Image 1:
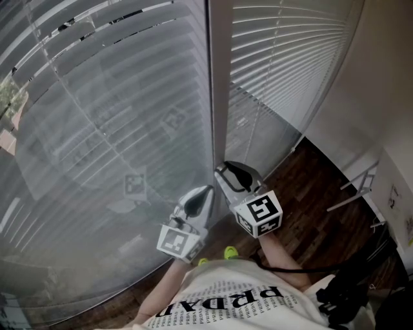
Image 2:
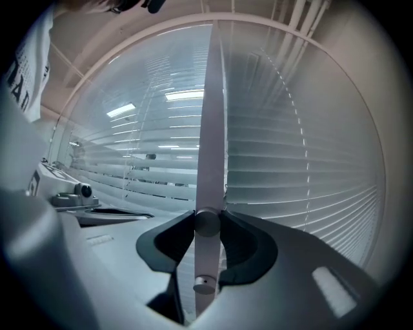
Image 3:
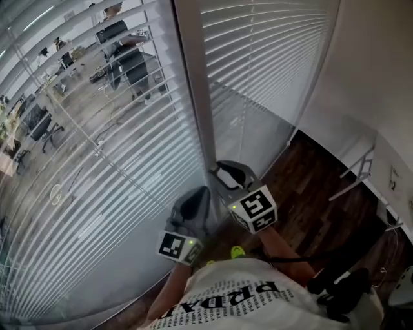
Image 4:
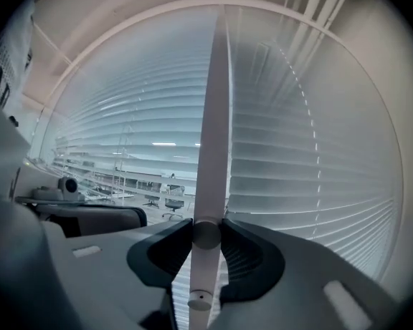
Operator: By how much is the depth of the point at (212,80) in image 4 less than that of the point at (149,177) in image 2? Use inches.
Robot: 2.6
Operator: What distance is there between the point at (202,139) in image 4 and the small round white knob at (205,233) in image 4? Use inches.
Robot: 3.3
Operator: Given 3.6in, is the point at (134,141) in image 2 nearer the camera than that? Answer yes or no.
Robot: No
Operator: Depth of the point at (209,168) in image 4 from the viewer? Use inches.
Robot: 3.7
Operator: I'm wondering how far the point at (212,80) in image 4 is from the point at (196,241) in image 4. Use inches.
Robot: 6.4
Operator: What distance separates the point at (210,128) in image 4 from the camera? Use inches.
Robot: 3.8
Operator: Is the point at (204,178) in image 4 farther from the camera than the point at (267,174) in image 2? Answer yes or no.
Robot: No
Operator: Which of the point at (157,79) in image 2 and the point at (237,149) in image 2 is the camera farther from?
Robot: point at (157,79) in image 2
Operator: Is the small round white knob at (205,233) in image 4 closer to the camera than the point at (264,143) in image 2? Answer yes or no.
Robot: Yes
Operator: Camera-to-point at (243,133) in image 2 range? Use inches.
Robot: 5.9
